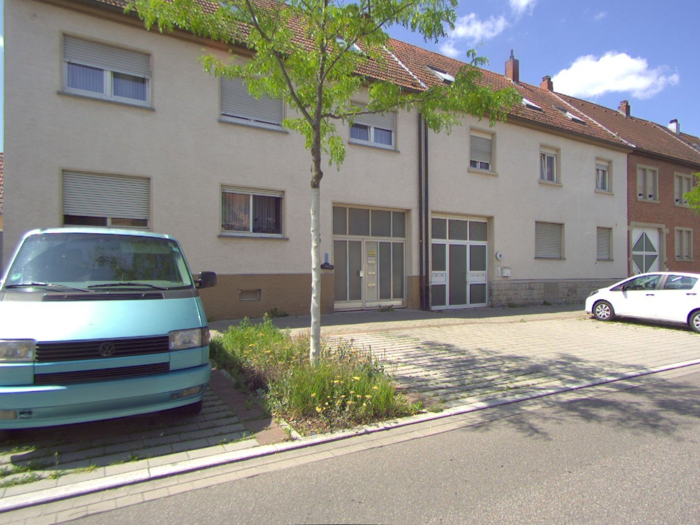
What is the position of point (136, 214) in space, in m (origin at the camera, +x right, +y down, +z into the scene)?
(-5.06, -1.10, 10.11)

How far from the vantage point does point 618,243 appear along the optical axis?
839 inches

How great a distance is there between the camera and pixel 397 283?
1445 centimetres

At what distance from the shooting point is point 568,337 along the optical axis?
30.3 feet

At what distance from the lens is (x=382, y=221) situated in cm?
1406

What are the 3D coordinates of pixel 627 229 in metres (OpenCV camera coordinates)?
(13.81, -1.56, 21.75)

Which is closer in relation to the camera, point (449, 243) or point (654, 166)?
point (449, 243)

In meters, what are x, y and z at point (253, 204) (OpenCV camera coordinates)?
(-2.71, -1.54, 12.04)

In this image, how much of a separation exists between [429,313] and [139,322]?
10139mm

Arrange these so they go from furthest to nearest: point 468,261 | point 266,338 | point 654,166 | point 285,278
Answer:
1. point 654,166
2. point 468,261
3. point 285,278
4. point 266,338

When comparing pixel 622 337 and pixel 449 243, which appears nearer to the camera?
pixel 622 337

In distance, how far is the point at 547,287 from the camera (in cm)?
1821

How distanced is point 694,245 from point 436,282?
19.9 m

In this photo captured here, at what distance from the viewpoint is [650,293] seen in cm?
1195

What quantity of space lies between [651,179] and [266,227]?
21.6 meters

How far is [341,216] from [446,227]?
14.8 feet

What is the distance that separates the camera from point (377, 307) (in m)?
13.6

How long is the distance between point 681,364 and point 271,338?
681 cm

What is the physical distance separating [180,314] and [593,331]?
388 inches

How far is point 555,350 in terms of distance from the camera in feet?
26.1

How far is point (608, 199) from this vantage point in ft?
68.7

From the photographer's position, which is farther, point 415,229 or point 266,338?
point 415,229

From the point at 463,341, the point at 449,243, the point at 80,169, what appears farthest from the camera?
the point at 449,243
